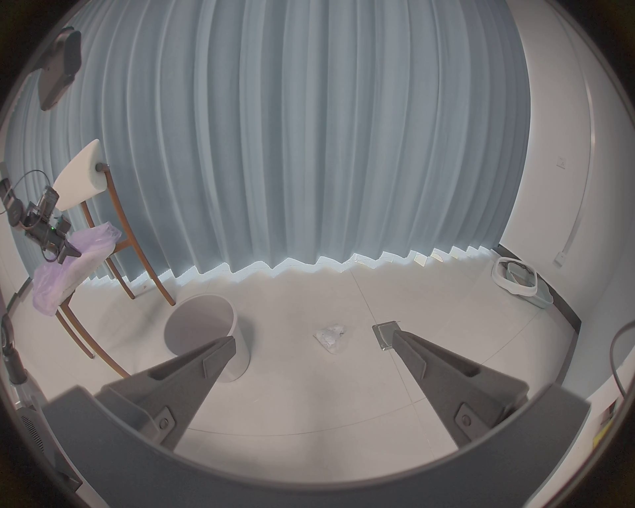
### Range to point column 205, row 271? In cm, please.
83.6

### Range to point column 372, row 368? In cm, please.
48.4

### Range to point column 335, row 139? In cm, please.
62.2

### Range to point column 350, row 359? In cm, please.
52.1

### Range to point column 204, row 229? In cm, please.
74.9

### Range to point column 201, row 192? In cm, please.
67.2

